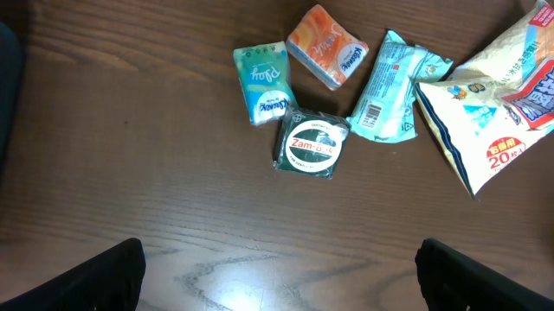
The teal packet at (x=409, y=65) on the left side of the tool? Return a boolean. false
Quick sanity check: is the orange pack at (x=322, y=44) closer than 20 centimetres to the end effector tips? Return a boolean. false
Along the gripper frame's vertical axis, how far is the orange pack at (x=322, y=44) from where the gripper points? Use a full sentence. In the gripper frame, the vertical correction needed to align with the orange pack at (x=322, y=44) is 49 millimetres up.
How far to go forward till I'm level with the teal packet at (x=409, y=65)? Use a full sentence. The forward offset of the teal packet at (x=409, y=65) from the gripper's fingertips along the approach axis is 233 millimetres.
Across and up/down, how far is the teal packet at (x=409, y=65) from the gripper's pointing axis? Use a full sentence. To line the gripper up with the teal packet at (x=409, y=65) in its own frame, it should move 136 millimetres right and 29 millimetres up.
